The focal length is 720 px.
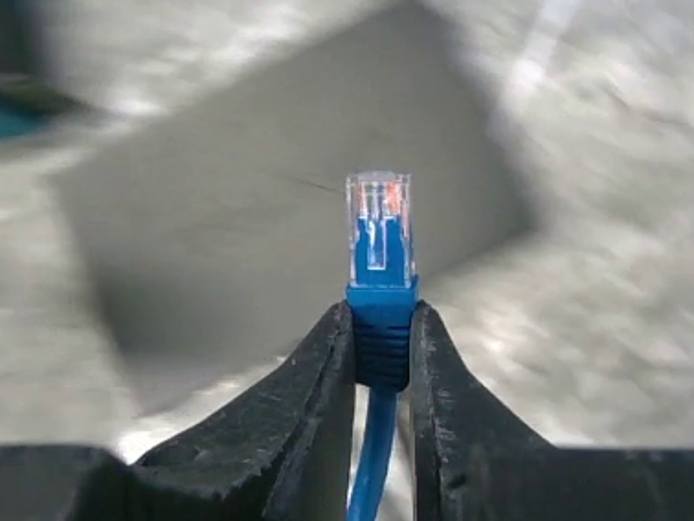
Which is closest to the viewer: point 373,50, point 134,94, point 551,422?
point 551,422

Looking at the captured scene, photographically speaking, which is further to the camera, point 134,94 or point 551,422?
point 134,94

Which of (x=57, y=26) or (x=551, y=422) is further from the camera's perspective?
(x=57, y=26)

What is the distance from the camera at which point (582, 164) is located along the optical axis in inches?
10.32

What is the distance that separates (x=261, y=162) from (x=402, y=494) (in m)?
0.139

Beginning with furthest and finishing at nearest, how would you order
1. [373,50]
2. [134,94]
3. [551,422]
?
[134,94]
[373,50]
[551,422]

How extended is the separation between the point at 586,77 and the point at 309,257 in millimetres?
126

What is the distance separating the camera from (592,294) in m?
0.259

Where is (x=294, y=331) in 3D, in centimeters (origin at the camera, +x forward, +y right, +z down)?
(28.5, -2.0, 2.7)

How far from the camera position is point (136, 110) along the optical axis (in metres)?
0.305

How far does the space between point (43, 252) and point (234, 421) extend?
0.815 ft

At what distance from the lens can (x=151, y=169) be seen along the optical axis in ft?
0.980

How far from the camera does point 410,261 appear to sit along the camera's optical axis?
0.140 metres

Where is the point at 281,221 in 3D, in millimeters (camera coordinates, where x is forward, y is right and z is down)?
(288, -25, -16)

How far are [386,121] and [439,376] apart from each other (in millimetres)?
188

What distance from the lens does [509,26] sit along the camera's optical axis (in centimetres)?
27.1

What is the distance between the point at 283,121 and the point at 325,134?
0.060 ft

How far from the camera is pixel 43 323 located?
12.20 inches

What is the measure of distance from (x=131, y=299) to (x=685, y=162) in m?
0.221

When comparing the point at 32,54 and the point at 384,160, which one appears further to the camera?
the point at 32,54

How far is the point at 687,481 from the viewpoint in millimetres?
32

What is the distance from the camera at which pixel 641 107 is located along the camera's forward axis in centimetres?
25.8

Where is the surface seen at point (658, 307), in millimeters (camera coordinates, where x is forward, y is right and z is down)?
(254, 113, 17)
